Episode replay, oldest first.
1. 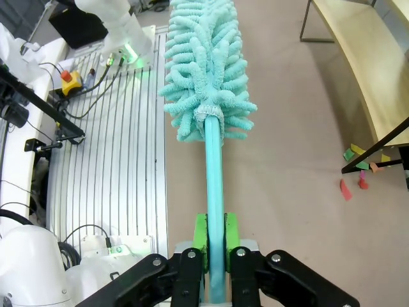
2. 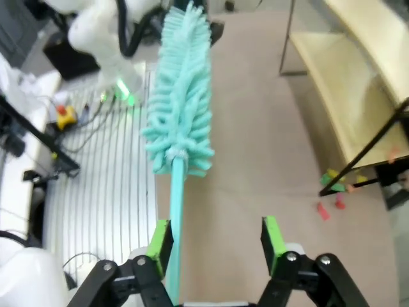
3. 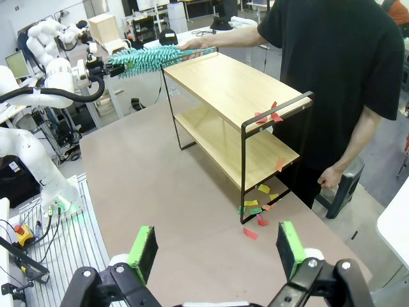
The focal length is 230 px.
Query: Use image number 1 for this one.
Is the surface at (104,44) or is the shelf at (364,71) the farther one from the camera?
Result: surface at (104,44)
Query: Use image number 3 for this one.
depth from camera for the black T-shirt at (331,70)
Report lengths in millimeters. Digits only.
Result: 521
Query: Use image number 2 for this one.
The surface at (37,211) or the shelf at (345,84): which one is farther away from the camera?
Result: surface at (37,211)
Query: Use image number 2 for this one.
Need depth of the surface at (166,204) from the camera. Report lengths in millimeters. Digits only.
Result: 549
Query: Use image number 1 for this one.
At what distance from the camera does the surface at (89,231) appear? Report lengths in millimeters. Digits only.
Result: 642
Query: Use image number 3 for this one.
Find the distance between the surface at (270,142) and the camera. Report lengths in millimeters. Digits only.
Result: 652
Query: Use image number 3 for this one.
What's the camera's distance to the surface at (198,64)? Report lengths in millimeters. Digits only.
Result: 661
